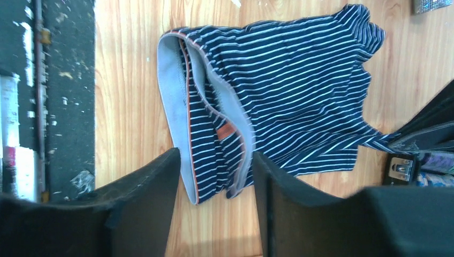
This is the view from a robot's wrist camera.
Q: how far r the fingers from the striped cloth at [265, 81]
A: 4.2 inches.
